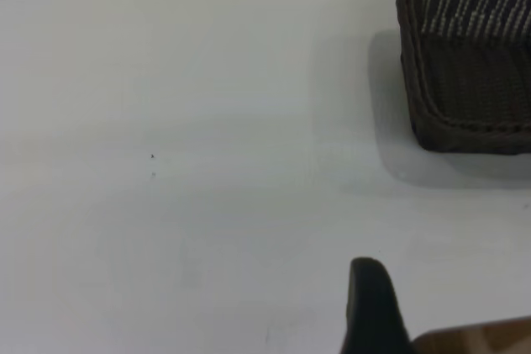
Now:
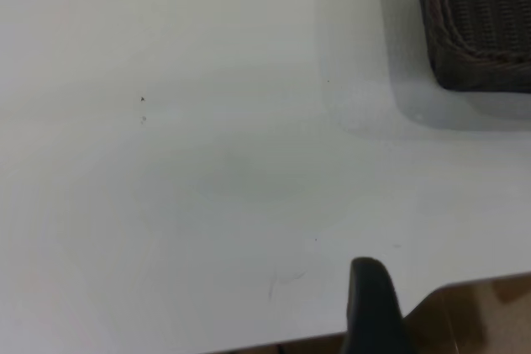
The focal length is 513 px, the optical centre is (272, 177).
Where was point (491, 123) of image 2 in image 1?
[468, 181]
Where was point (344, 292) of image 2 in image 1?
[334, 337]
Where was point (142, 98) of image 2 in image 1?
[152, 156]
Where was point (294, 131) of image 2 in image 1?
[289, 186]
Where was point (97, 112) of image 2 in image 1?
[110, 167]
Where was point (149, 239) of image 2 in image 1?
[154, 285]
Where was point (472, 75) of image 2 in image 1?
[448, 140]
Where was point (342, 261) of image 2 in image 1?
[332, 308]
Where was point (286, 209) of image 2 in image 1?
[281, 259]
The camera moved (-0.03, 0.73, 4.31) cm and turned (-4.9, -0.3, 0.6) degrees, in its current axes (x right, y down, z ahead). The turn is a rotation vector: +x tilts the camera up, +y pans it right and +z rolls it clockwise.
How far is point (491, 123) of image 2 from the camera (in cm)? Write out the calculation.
Same point in image 1: (468, 181)
Lens distortion: small
Corrected for the turn = (468, 181) rotated by (4.9, 0.3, -0.6) degrees = (472, 135)
Disparity in x = 472 − 491 = -19 px
Pixels from centre = 472 − 272 = 200 px
Depth = (focal length × move right − pixels from centre × move ahead) / disparity = (513 × (-0.03) − 200 × 4.31) / (-19) = (-15.39 − 862) / (-19) = -877.39 / (-19) = 46.2 cm
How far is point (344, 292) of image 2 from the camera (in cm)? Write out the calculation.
Same point in image 1: (334, 337)
Lens distortion: small
Corrected for the turn = (334, 337) rotated by (4.9, 0.3, -0.6) degrees = (337, 289)
Disparity in x = 337 − 344 = -7 px, too small to triangulate
Estimated depth ≈ 41.0 cm
